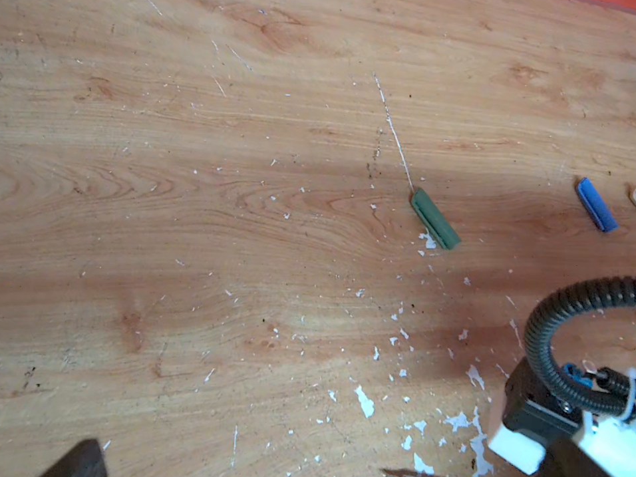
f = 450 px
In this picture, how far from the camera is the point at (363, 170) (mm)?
402 millimetres
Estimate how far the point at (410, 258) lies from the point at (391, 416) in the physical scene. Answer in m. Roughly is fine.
0.12 metres
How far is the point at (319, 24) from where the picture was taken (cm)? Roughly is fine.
45 centimetres
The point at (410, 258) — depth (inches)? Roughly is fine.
15 inches
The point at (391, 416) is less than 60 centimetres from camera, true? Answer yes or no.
yes
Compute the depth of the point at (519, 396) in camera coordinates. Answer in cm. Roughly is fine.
24 centimetres
